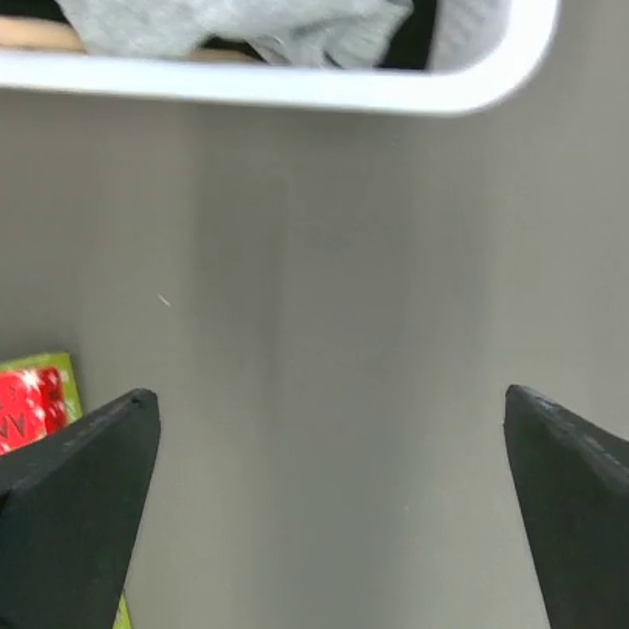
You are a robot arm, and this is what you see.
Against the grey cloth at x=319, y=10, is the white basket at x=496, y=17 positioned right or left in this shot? Right
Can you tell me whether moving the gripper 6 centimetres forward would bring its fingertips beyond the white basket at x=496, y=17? No
